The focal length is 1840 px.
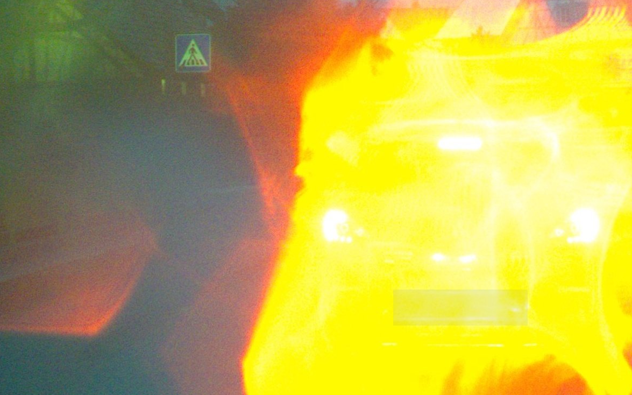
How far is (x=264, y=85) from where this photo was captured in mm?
43831

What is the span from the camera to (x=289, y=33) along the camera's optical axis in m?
44.2

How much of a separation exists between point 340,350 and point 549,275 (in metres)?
1.14

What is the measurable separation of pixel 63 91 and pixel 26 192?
22.6 m

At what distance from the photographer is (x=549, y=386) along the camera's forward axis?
937 centimetres

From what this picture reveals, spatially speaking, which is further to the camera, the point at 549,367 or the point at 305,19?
the point at 305,19

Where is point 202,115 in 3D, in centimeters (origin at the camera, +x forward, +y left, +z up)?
(3672, 225, 162)

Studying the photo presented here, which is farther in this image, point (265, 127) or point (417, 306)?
point (265, 127)

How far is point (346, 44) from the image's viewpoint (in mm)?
44938

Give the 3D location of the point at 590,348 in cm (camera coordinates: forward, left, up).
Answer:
(928, -138, -76)

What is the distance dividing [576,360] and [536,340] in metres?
0.25

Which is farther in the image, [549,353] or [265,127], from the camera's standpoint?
[265,127]

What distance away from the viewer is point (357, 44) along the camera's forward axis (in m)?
45.0

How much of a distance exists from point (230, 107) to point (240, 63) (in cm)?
91

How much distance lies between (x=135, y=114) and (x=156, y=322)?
591cm

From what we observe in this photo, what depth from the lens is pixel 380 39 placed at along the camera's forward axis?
150 feet

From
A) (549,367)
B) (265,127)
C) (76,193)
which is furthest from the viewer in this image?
(265,127)

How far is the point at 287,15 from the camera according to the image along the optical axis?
44.9 metres

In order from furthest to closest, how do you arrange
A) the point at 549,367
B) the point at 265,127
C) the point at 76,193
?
1. the point at 265,127
2. the point at 76,193
3. the point at 549,367

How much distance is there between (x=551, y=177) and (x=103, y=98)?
118 feet

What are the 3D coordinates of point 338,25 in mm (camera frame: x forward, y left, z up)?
(45150, -538, 4198)

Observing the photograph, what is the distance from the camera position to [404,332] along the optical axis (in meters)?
9.38

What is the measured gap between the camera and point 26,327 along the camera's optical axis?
1285 cm
